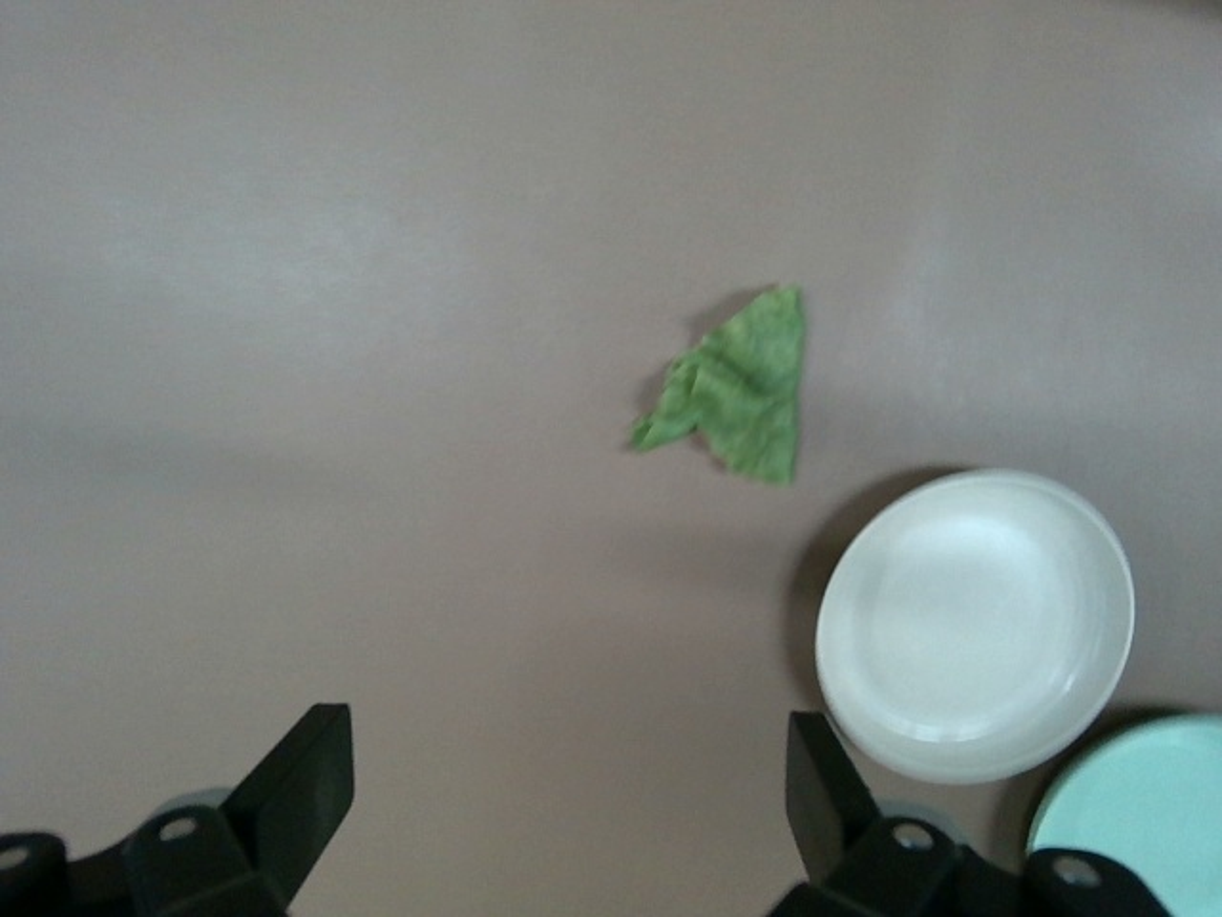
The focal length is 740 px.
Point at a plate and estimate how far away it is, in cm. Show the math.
Position in the image: (974, 635)
Endpoints: (857, 745), (1094, 509)
Apparent size = √((1094 − 857)² + (745 − 509)²) = 334 px
True size ≈ 20.2 cm
Distance = focal length × true size ÷ apparent size = 740 × 20.2 ÷ 334 = 44.8 cm
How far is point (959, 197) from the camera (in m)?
0.432
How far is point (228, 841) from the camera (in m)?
0.102
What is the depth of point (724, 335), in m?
0.425
